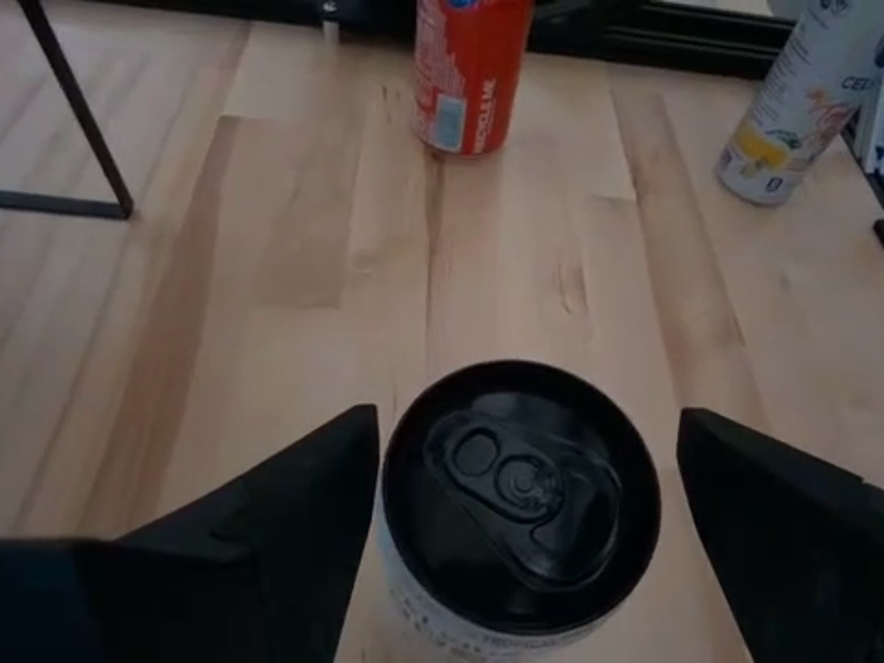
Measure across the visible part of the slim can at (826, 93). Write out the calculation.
Actual size ≈ 5.6 cm
Opposite edges: (778, 58), (854, 113)
Size in the image = √((854 − 778)² + (113 − 58)²) = 94 px
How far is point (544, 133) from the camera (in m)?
0.43
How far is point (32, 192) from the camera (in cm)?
33.1
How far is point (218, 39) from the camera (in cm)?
43.4
